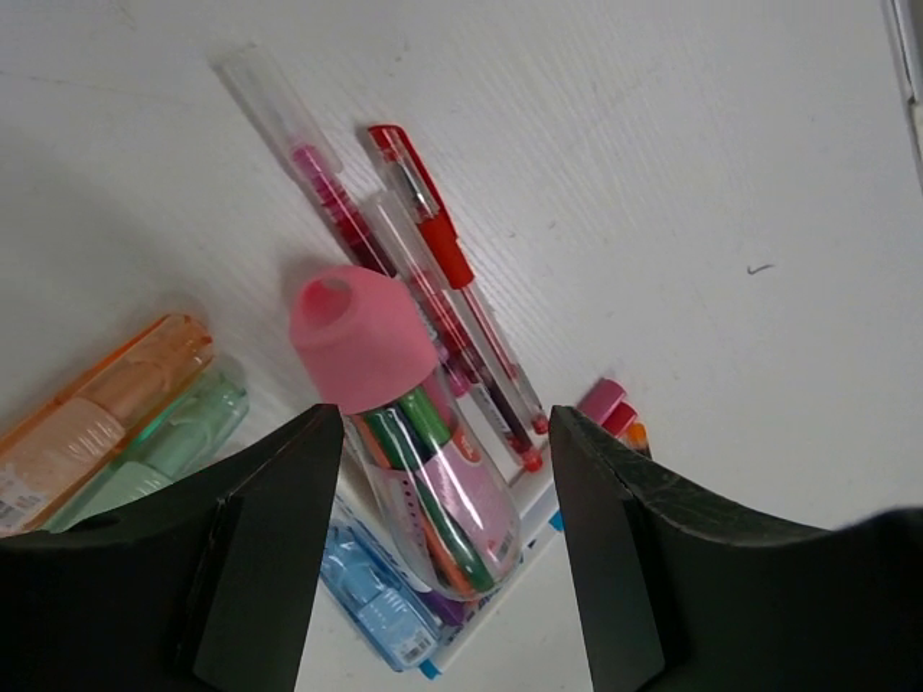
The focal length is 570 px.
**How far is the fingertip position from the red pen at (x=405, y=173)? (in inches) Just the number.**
3.7

